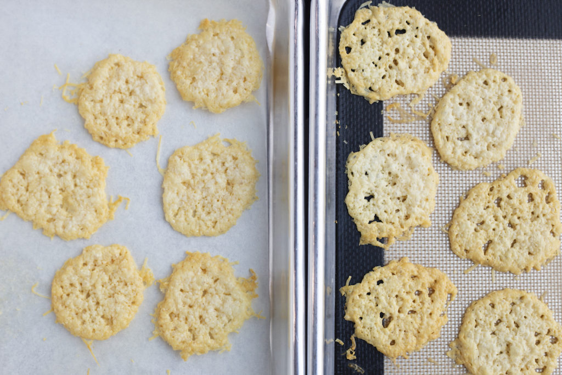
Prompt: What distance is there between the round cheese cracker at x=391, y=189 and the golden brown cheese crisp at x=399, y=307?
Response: roughly 68 mm

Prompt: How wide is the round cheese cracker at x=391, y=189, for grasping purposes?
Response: Something like 52 mm.

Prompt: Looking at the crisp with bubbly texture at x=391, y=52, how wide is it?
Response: 64 mm wide.

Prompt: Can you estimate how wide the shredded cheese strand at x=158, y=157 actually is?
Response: About 2 mm.

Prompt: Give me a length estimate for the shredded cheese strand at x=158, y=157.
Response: About 24 mm, I think.

